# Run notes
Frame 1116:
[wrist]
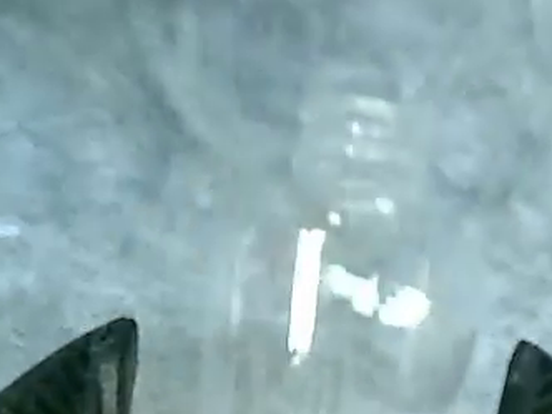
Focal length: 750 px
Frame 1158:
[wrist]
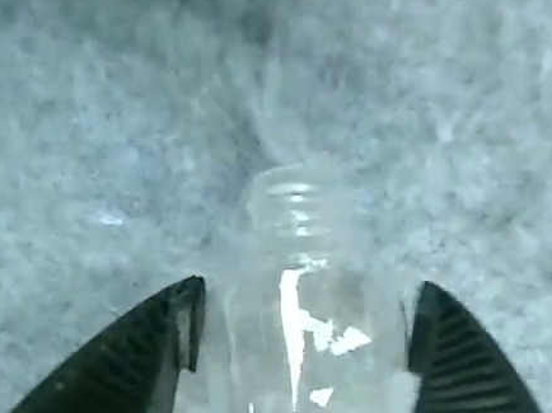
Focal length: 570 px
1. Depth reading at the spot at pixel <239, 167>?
About 12 centimeters.
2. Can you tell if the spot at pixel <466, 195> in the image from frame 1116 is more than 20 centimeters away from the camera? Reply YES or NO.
NO
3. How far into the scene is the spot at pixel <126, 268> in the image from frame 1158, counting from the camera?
Approximately 13 centimeters.
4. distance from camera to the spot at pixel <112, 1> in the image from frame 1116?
It's about 12 centimeters away.
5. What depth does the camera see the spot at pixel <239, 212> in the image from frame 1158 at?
13 centimeters from the camera.
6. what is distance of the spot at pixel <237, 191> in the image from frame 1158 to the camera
That's 13 centimeters.
